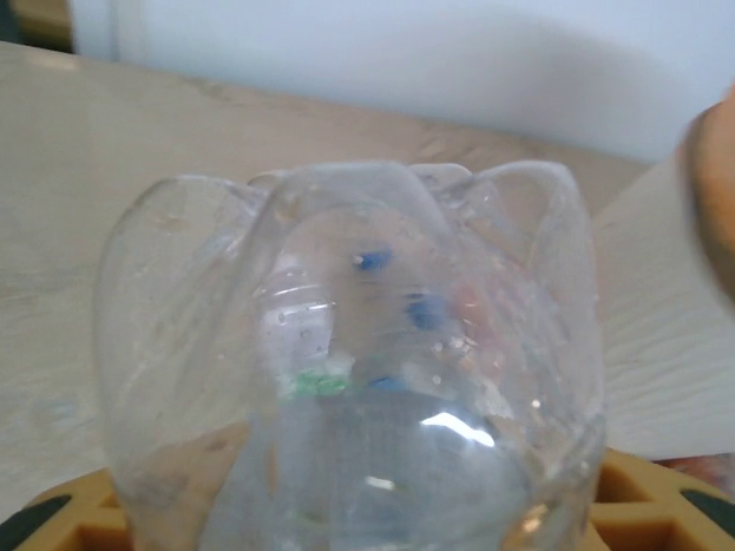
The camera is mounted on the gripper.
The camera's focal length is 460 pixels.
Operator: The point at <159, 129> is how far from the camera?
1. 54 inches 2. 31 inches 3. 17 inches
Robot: 3. 17 inches
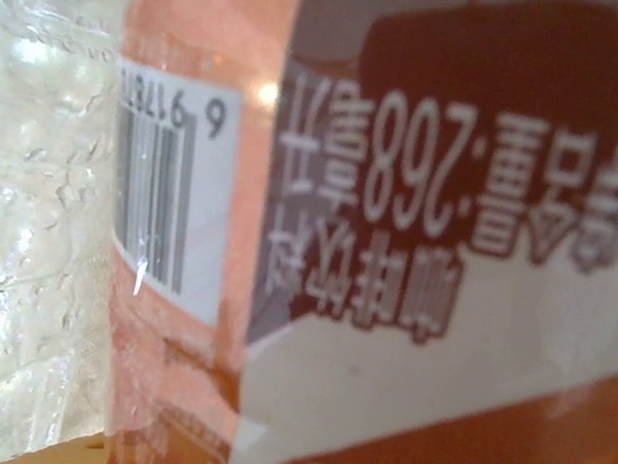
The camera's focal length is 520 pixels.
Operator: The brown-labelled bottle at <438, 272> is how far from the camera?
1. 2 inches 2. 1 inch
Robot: 1. 2 inches
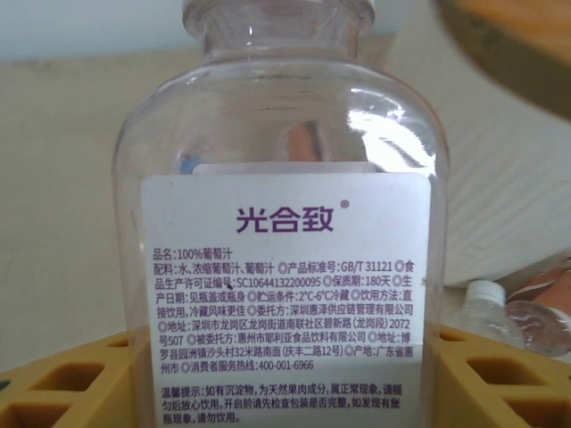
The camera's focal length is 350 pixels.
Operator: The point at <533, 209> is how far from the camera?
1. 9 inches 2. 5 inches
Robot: 1. 9 inches
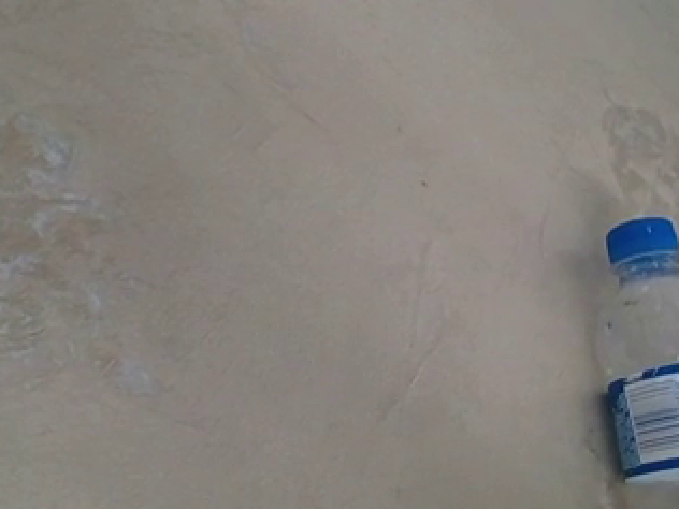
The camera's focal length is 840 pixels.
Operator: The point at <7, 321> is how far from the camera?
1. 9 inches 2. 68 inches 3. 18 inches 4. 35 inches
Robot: 1. 9 inches
